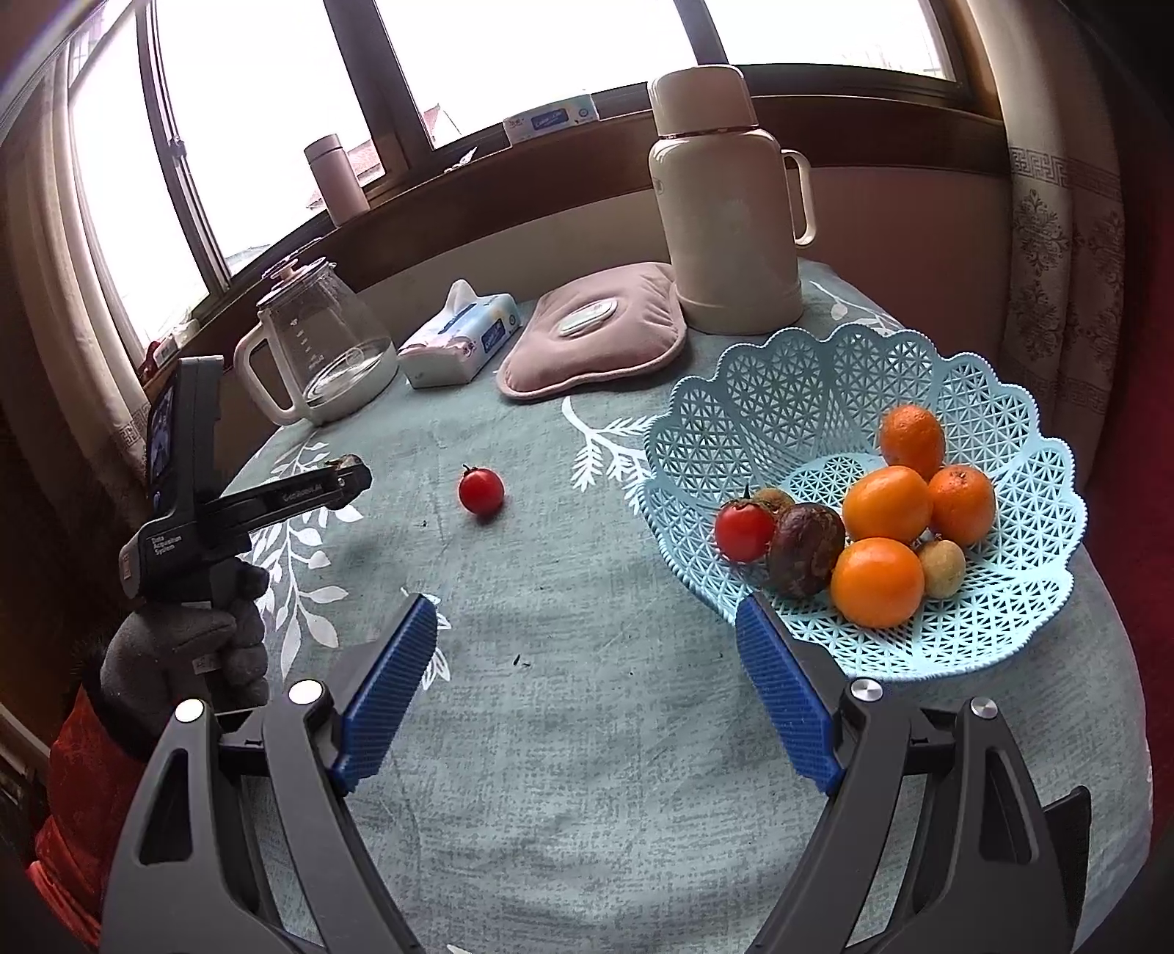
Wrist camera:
1. If the picture were reflected across its vertical centre line, is the tomato near (483, 492) then to the left or right of the dark fruit near (808, 534)?
Right.
2. From the viewpoint of someone looking back toward the camera, is the tomato near (483, 492) right of the dark fruit near (808, 534)?
Yes.
